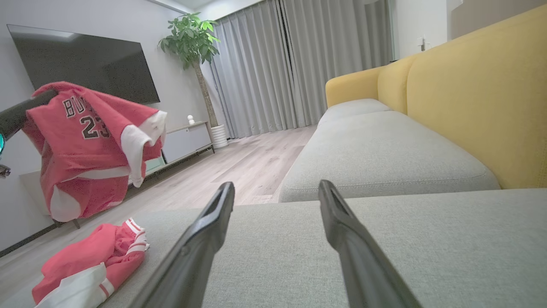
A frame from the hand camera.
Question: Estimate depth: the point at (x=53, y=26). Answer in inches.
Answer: 68.1 in

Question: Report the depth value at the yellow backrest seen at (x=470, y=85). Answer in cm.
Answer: 60.8 cm

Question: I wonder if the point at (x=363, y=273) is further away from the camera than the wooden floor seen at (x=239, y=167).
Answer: no

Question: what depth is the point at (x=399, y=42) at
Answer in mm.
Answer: 2481 mm

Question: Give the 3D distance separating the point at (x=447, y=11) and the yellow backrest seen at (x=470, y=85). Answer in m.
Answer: 1.131 m

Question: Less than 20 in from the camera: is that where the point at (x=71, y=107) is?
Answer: yes

